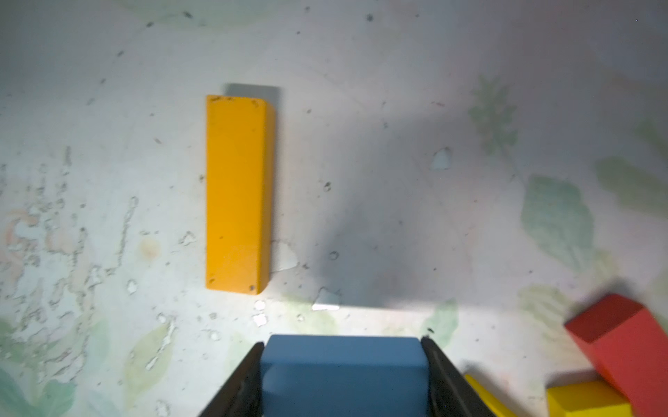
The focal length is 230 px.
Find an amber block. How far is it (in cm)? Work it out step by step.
Location: (236, 191)
Opposite edges: (206, 195), (272, 195)
Apparent span = 272 - 206 = 66 px
Actual span ≈ 3.2 cm
Depth = focal length * actual span / apparent span = 230 * 3.2 / 66 = 11.2 cm
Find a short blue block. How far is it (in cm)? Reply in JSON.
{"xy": [344, 375], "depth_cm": 7.5}
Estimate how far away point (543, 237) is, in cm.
12.0
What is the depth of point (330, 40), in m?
0.12
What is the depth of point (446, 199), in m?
0.12
